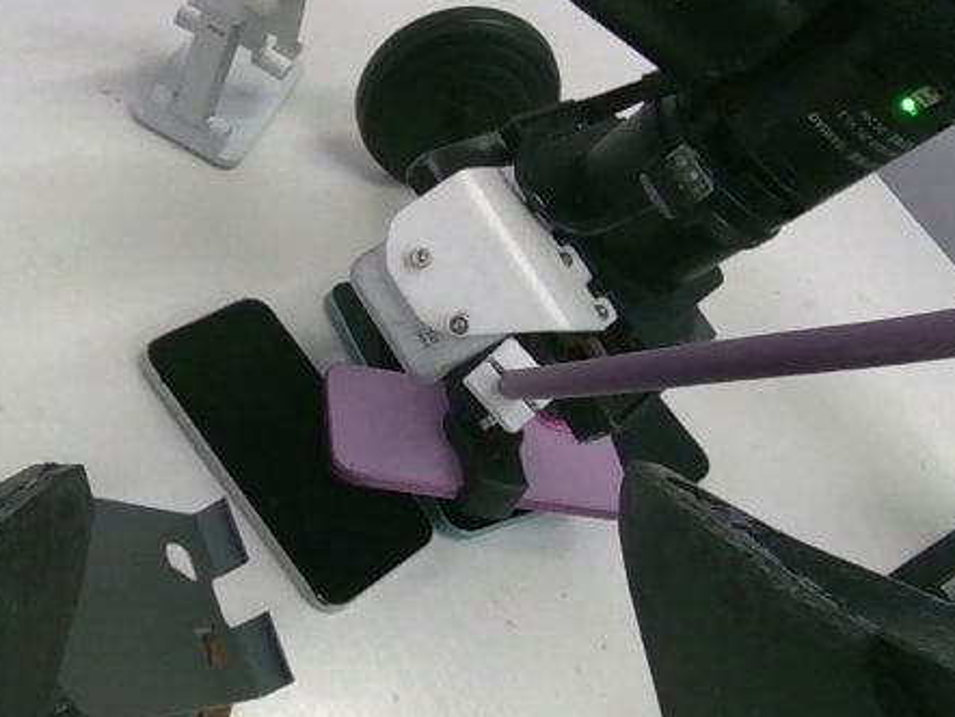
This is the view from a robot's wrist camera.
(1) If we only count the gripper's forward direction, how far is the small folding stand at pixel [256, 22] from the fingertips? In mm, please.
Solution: 336 mm
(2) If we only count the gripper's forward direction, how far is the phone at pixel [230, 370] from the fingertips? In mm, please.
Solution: 196 mm
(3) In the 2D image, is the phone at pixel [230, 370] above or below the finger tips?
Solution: above
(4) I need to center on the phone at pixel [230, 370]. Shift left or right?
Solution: left
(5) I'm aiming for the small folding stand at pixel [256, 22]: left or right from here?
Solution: left
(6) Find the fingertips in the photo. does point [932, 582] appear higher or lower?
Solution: lower
